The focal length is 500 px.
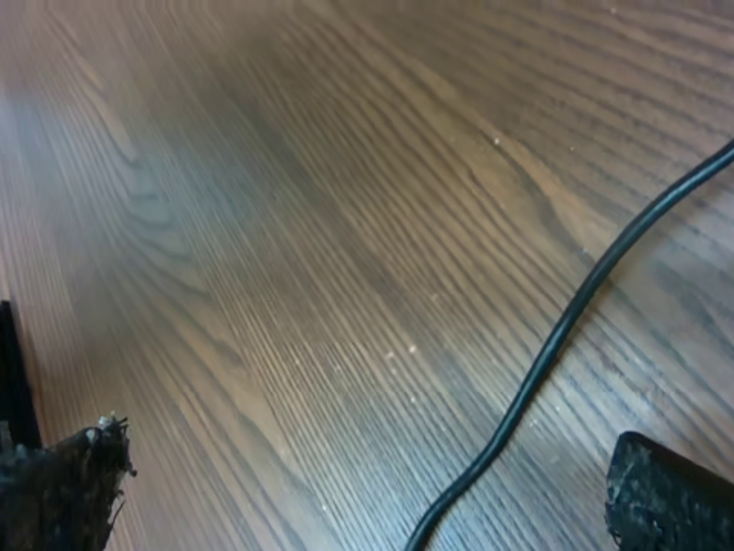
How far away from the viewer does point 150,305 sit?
1.033 feet

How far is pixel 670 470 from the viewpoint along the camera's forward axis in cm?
7.6

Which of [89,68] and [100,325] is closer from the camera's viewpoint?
[100,325]

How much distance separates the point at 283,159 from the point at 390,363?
4.90 inches

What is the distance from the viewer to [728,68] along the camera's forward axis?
0.498ft

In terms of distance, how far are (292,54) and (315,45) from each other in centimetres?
1.7

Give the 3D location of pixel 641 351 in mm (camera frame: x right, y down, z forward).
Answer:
(86, 24, 154)

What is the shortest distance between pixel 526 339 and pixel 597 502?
5.5 cm

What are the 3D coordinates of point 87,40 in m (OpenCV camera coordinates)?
(-0.245, -0.206, 0.433)

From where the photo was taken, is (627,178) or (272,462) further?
(272,462)

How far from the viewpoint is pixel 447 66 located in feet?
0.694

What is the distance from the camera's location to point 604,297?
0.163 metres

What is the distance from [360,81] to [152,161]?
6.92 inches

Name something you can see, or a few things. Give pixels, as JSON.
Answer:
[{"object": "strand", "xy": [604, 262]}]

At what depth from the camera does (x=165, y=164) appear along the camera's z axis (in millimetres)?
328

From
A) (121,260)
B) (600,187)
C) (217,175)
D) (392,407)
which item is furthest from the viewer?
(121,260)

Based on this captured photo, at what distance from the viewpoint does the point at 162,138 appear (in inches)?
13.21

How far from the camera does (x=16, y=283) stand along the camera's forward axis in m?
0.445
